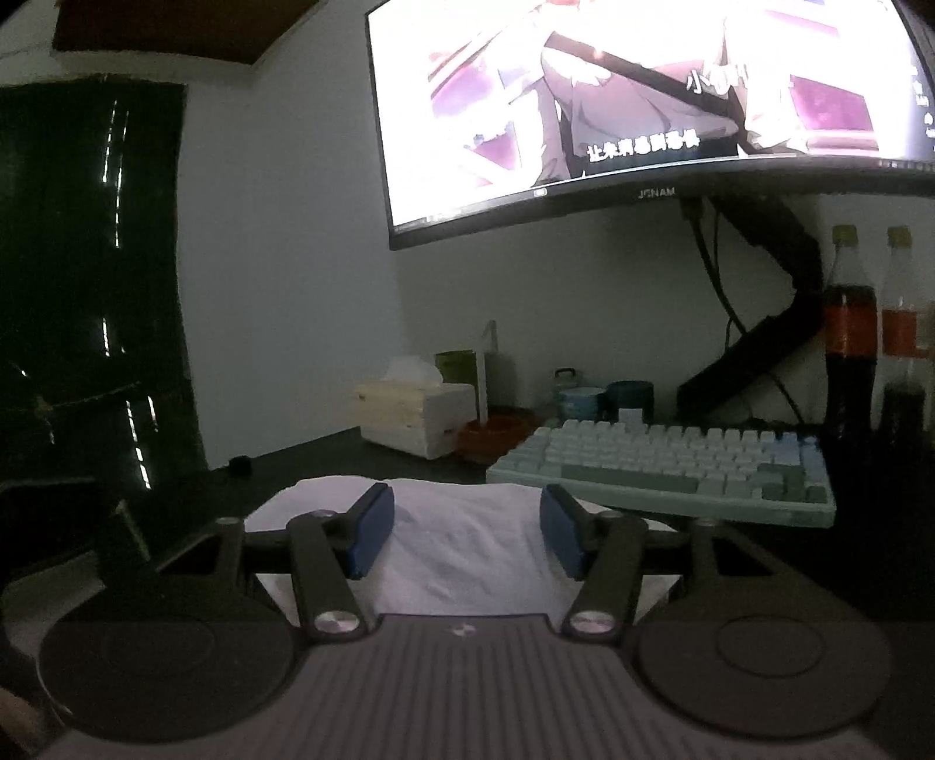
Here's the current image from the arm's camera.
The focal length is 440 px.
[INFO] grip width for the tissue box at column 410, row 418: 8.2 centimeters
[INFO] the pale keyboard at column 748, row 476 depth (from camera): 29.9 centimeters
